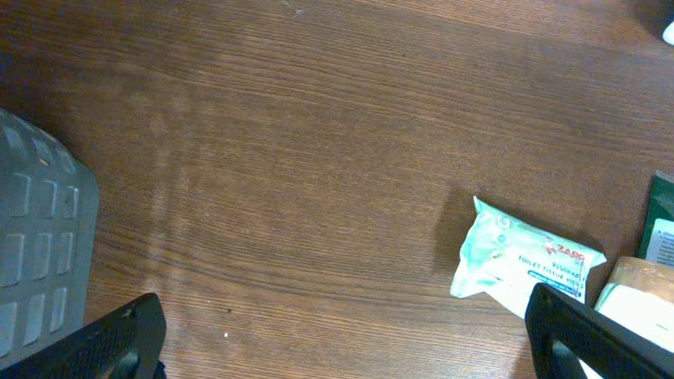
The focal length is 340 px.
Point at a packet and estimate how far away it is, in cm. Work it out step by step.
Pixel: (516, 256)
Edge pixels: (463, 245), (584, 299)
Apparent size = sqrt((584 - 463)**2 + (299 - 245)**2) = 133 px
True size ~ 10.3 cm
Depth = focal length * true size / apparent size = 340 * 10.3 / 133 = 26.3 cm
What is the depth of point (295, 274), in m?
0.286
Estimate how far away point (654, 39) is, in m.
0.334
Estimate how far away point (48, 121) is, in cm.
29.0
